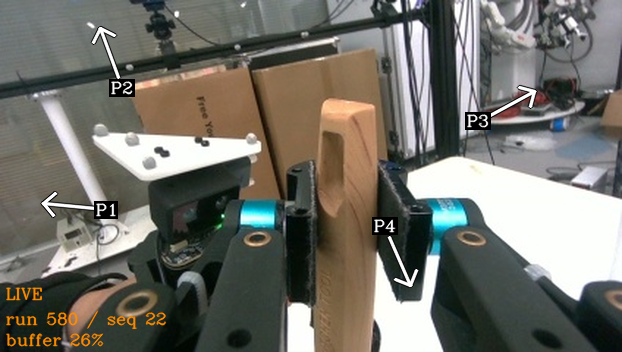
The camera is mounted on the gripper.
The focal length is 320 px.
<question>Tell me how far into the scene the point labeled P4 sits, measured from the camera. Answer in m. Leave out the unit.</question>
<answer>0.08</answer>
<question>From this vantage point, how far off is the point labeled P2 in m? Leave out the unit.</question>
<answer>2.08</answer>
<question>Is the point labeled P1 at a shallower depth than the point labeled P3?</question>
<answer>Yes</answer>
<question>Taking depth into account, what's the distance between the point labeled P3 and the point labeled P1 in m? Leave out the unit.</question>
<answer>3.87</answer>
